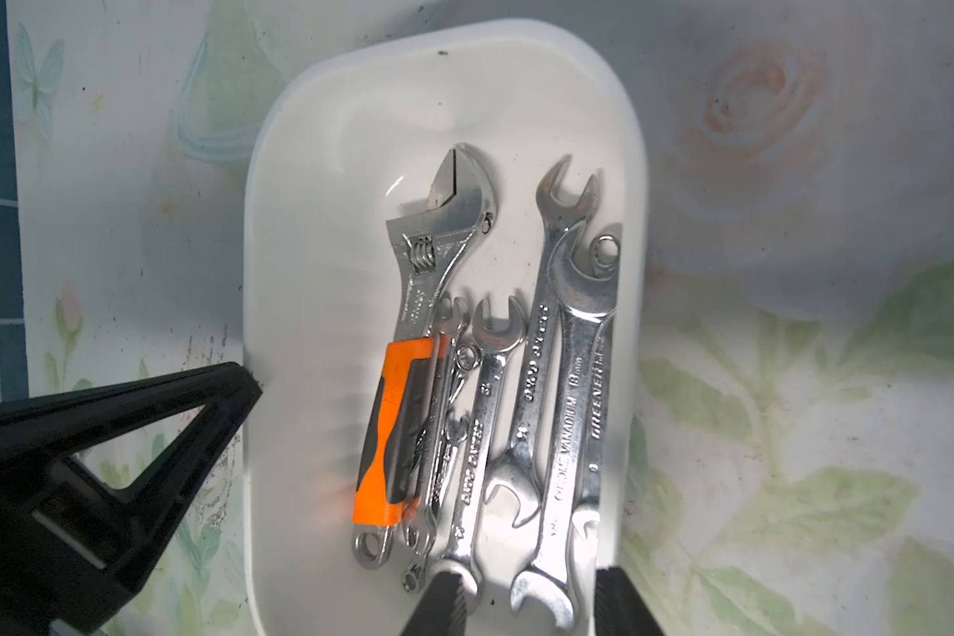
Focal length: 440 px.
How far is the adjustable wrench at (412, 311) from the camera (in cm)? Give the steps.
Physical span ≈ 16.8 cm
Opposite edges: (356, 490), (463, 149)
Span in pixels = √((463 − 356)² + (490 − 149)²) = 357 px
Depth = focal length × physical span ÷ span in pixels = 440 × 16.8 ÷ 357 = 20.7 cm
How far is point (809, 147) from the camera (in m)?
0.152
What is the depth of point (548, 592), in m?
0.195
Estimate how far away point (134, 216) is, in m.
0.359
